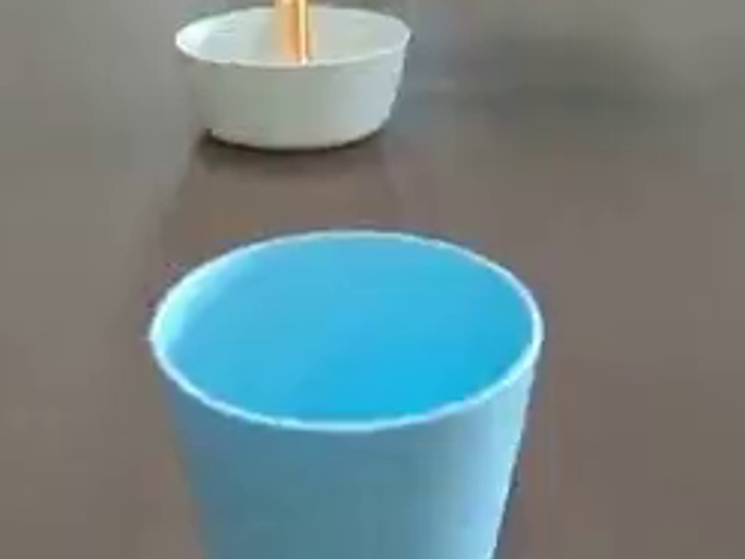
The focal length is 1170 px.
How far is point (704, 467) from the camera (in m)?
0.327
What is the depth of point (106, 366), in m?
0.388
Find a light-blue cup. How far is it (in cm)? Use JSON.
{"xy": [348, 372], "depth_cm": 26.3}
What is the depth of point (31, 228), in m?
0.495
